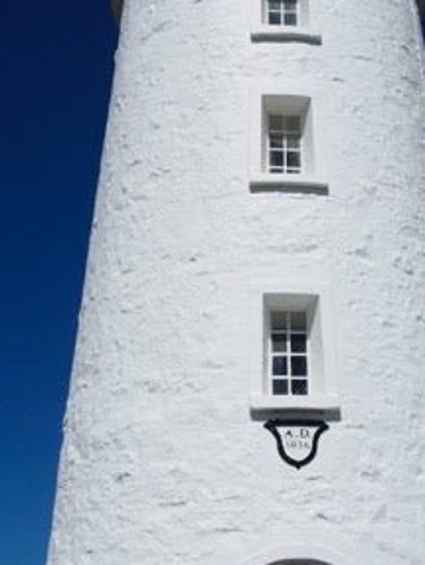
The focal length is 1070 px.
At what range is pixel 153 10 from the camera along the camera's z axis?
53.6 feet

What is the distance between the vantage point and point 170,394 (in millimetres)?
13164

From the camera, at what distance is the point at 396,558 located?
40.3ft

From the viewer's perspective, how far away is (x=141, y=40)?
53.4 ft

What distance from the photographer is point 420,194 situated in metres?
14.8

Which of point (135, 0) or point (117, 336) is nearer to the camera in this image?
point (117, 336)

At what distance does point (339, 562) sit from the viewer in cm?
1208

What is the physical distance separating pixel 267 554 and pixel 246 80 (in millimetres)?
6517

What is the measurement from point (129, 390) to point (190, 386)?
2.83 ft

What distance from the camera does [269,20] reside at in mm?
15892

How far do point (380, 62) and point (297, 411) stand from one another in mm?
5656

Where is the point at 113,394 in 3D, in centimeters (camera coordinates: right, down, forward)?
(-124, 141, 1363)

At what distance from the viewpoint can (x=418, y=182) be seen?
1490 centimetres

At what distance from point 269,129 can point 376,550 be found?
6180mm

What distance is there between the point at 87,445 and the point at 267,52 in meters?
5.99

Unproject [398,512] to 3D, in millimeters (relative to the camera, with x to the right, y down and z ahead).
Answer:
(2191, 2716, 12509)

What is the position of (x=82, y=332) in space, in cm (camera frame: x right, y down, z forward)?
(-179, 69, 1494)

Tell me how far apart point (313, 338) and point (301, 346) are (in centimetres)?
28

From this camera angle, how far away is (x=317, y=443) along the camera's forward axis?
41.5 feet

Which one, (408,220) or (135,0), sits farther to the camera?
(135,0)

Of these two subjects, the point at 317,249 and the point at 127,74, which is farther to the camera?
the point at 127,74
